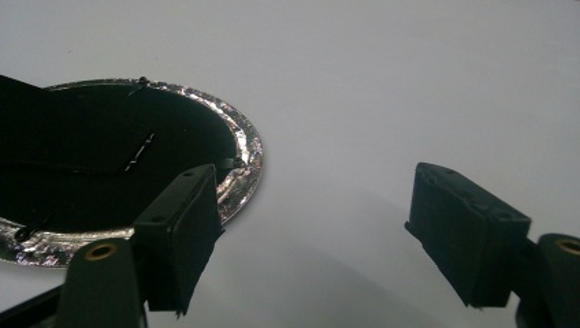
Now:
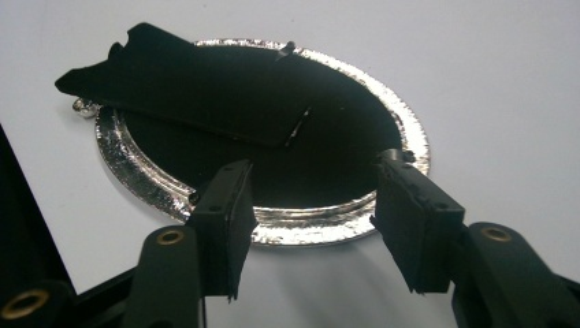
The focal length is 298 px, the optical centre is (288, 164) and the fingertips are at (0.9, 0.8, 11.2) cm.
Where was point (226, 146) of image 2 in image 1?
[64, 180]
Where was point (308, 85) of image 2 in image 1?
[158, 113]
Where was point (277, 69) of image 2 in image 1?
[127, 102]
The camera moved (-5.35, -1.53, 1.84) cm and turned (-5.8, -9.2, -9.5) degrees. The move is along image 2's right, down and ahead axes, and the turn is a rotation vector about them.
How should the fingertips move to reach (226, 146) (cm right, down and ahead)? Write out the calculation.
Same point in image 1: (64, 180)
Lens distortion: small
Without the rotation = (64, 180) rotated by (5.8, 9.2, 9.5) degrees = (133, 120)
Shift in x = 133 - 226 = -93 px
Pixels from centre = 133 - 288 = -155 px
Depth = (focal length × move right - pixels from centre × move ahead) / shift = (298 × (-5.35) - (-155) × 1.84) / (-93) = (-1594.3 - (-285.2)) / (-93) = -1309.1 / (-93) = 14.1 cm
Right of the camera = (x - centre x) × depth / focal length = (226 - 288) × 14.1 / 298 = -2.9 cm
Down from the camera = (y - centre y) × depth / focal length = (146 - 164) × 14.1 / 298 = -0.9 cm
From the fingertips = (right, down, depth) - fingertips = (-2.9, -0.9, 14.1) - (0.9, 0.8, 11.2) = (-3.8, -1.7, 2.9) cm
Between the fingers? no
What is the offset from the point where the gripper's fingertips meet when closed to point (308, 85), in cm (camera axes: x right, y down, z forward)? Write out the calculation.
Same point in image 1: (158, 113)
Lens distortion: small
Without the rotation = (158, 113) rotated by (5.8, 9.2, 9.5) degrees = (221, 68)
Shift in x = 221 - 308 = -87 px
Pixels from centre = 221 - 288 = -67 px
Depth = (focal length × move right - pixels from centre × move ahead) / shift = (298 × (-5.35) - (-67) × 1.84) / (-87) = (-1594.3 - (-123.28)) / (-87) = -1471.02 / (-87) = 16.9 cm
Right of the camera = (x - centre x) × depth / focal length = (308 - 288) × 16.9 / 298 = 1.1 cm
Down from the camera = (y - centre y) × depth / focal length = (85 - 164) × 16.9 / 298 = -4.5 cm
From the fingertips = (right, down, depth) - fingertips = (1.1, -4.5, 16.9) - (0.9, 0.8, 11.2) = (0.2, -5.3, 5.7) cm
Between the fingers? no
